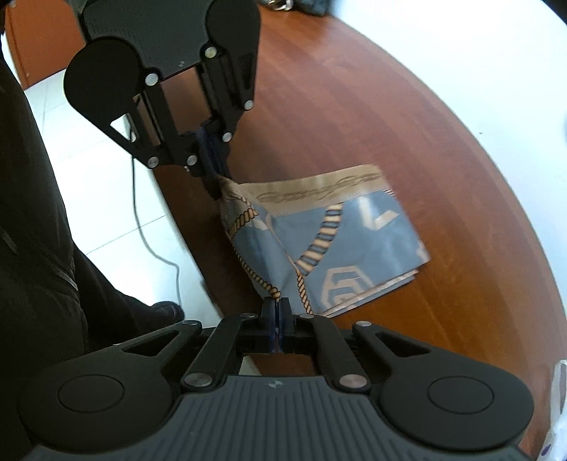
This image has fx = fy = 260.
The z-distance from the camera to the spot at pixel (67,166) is 106cm.
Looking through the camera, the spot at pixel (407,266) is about 31cm away.
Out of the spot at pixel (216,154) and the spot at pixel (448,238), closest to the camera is the spot at pixel (216,154).
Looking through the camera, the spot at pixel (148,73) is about 11cm away.
